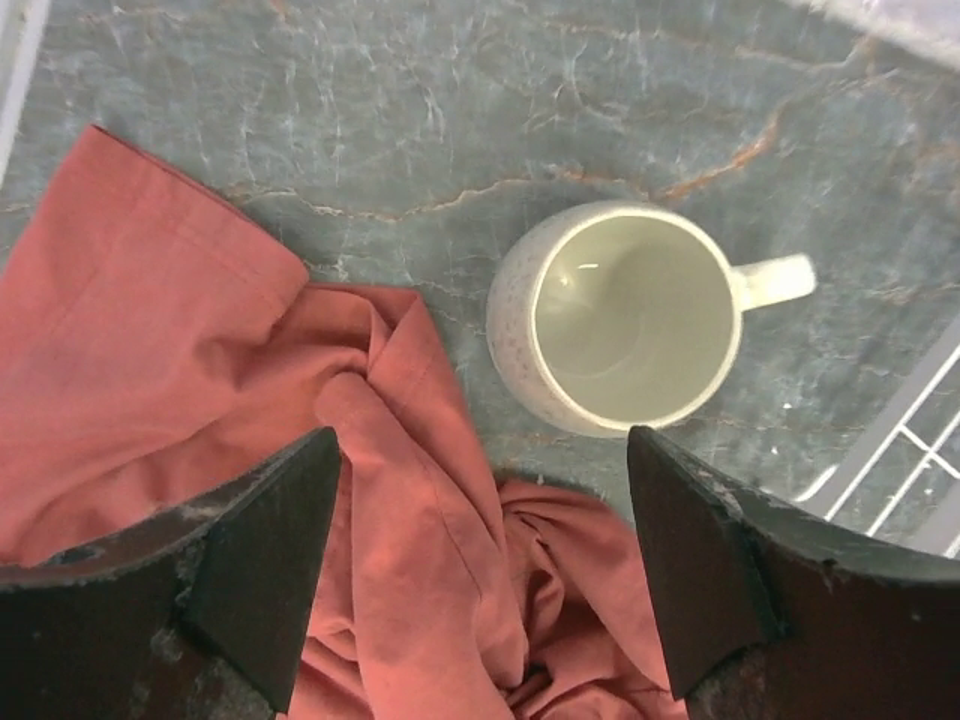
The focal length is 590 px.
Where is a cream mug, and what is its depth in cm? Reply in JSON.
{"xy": [630, 315], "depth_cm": 29.0}
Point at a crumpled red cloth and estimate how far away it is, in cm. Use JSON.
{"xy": [180, 360], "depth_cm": 22.2}
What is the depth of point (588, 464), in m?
0.29
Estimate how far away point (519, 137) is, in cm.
28.2
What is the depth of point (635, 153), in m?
0.29
